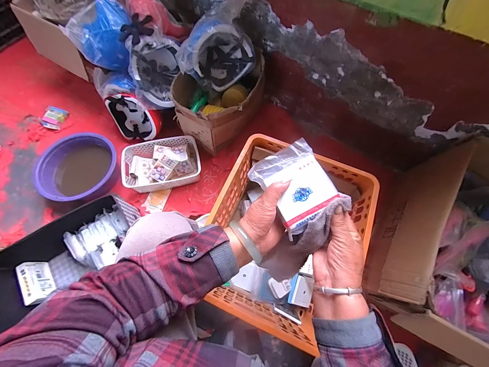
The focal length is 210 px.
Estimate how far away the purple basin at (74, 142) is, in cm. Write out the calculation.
Edges: (34, 169), (117, 169)
True span ≈ 34.1 cm
Span in the image = 117 - 34 = 83 px
Distance = focal length * true span / span in the image = 210 * 34.1 / 83 = 86.3 cm
